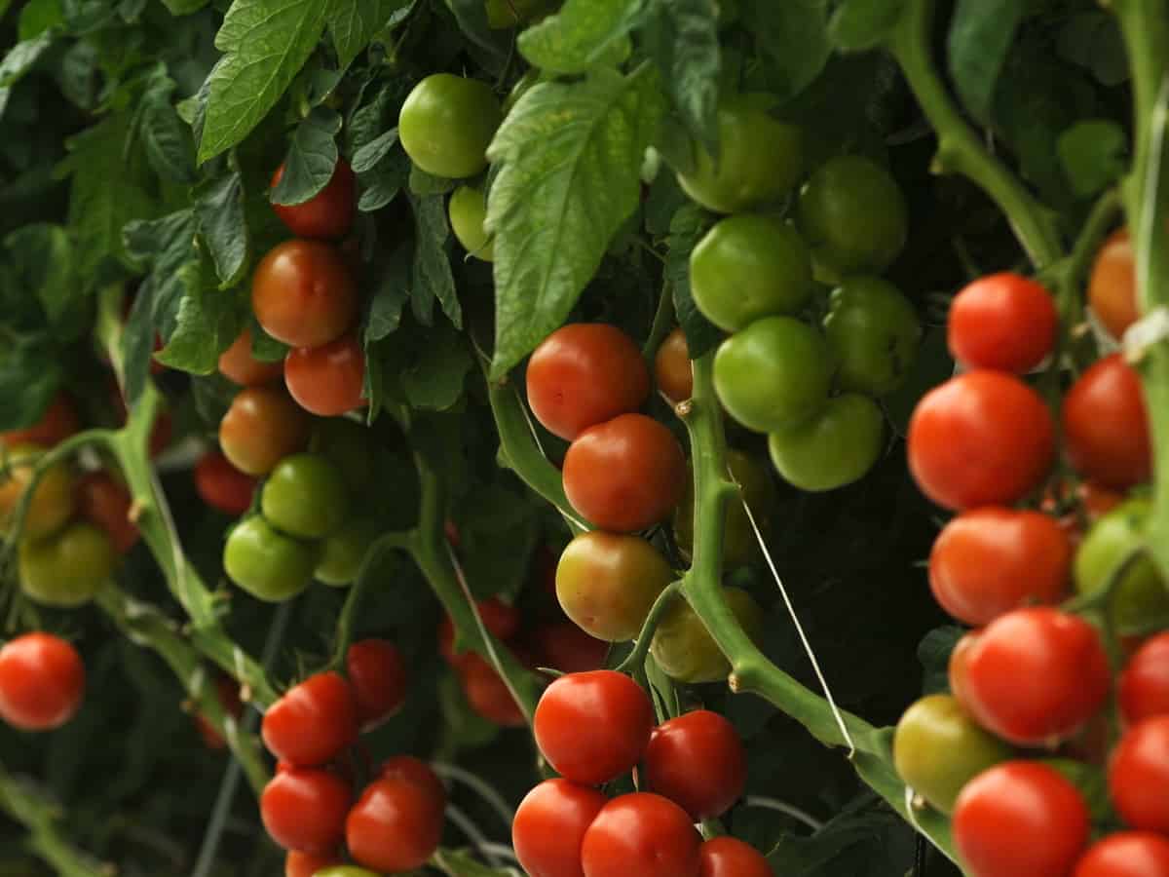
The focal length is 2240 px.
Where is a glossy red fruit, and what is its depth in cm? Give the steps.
Location: (584, 378)
Endpoints: (528, 403), (641, 353)
Size in pixels = √((641 − 528)² + (403 − 353)²) = 124 px
Real size ≈ 6.6 cm
Distance = focal length × real size ÷ size in pixels = 2240 × 6.6 ÷ 124 = 119.2 cm
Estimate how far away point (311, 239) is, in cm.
137.7
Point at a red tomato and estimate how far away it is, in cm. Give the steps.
Location: (1035, 676)
Endpoints: (960, 700), (1105, 654)
Size in pixels = √((1105 − 960)² + (700 − 654)²) = 152 px
Real size ≈ 6.2 cm
Distance = focal length × real size ÷ size in pixels = 2240 × 6.2 ÷ 152 = 91.4 cm
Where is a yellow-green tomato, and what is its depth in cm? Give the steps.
Location: (942, 749)
Endpoints: (904, 714), (972, 778)
Size in pixels = √((972 − 904)² + (778 − 714)²) = 93 px
Real size ≈ 4.1 cm
Distance = focal length × real size ÷ size in pixels = 2240 × 4.1 ÷ 93 = 98.8 cm
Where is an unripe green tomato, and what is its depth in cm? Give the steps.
Location: (773, 373)
Endpoints: (719, 398), (829, 349)
Size in pixels = √((829 − 719)² + (398 − 349)²) = 120 px
Real size ≈ 5.7 cm
Distance = focal length × real size ÷ size in pixels = 2240 × 5.7 ÷ 120 = 106.4 cm
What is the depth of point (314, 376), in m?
1.377
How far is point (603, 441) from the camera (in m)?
1.181
